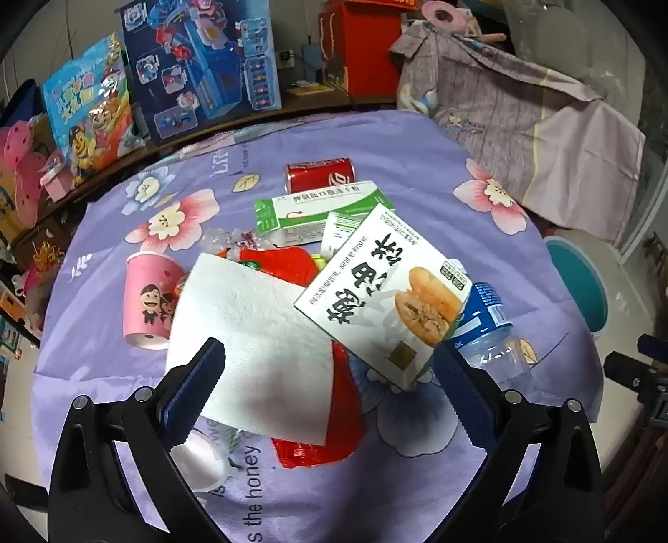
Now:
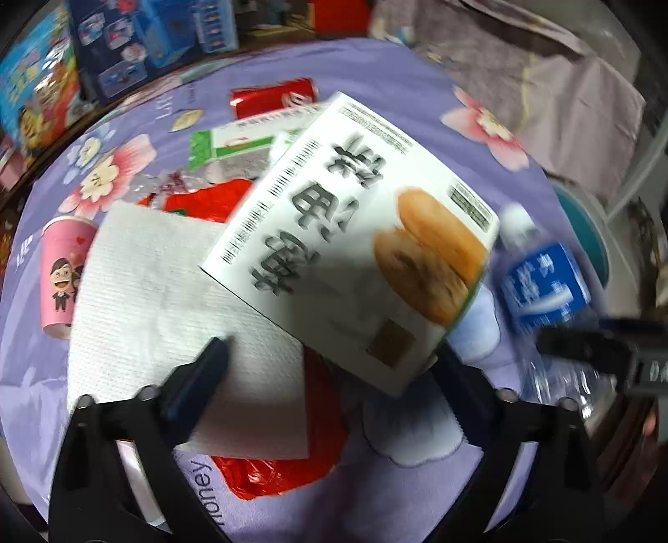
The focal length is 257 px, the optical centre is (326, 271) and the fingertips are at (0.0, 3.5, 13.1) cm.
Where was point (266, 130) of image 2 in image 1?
[317, 207]
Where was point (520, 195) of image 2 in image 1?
[514, 256]
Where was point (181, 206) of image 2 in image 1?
[253, 260]
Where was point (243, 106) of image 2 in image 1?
[296, 180]
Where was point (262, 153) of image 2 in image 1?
[314, 226]
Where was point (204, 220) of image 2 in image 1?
[272, 274]
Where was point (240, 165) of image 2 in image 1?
[297, 233]
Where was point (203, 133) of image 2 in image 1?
[264, 200]
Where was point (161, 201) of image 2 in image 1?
[235, 254]
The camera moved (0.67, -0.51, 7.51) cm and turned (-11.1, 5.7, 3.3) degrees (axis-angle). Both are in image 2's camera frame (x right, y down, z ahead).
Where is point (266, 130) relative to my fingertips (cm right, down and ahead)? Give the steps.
In image 1: (317, 207)
Lens distortion: too large to triangulate
Depth by eye ≈ 19.7 cm
Right of the camera ≈ -5.2 cm
Down from the camera ≈ -12.3 cm
From the fingertips = (right, down, depth) − fingertips = (-5.2, -12.3, 19.7) − (0.0, 3.5, 13.1) = (-5.2, -15.8, 6.6) cm
Between the fingers? no
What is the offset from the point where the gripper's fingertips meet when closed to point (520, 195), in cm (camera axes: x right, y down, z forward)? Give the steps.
In image 1: (514, 256)
Lens distortion: too large to triangulate
Depth by eye ≈ 21.1 cm
Right of the camera ≈ 21.0 cm
Down from the camera ≈ -8.3 cm
From the fingertips = (right, down, depth) − fingertips = (21.0, -8.3, 21.1) − (0.0, 3.5, 13.1) = (21.0, -11.8, 8.0) cm
Between the fingers? no
